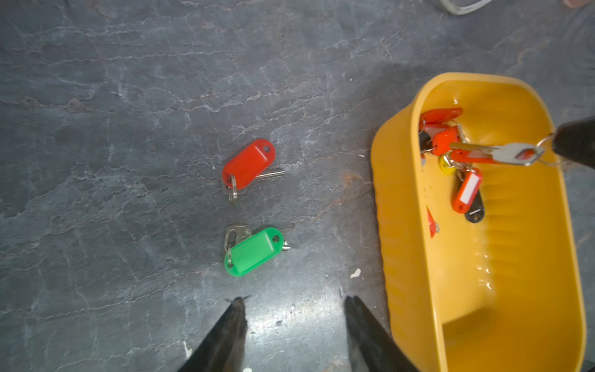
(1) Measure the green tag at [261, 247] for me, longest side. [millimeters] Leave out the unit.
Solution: 49
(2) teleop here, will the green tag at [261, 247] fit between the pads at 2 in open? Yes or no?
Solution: Yes
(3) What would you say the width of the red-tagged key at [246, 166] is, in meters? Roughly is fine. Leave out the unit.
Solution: 0.02
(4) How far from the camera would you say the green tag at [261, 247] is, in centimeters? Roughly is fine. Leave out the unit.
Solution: 17
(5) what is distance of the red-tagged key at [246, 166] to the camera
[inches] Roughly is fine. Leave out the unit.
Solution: 7
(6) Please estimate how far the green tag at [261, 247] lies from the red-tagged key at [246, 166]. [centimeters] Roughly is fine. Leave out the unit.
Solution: 6
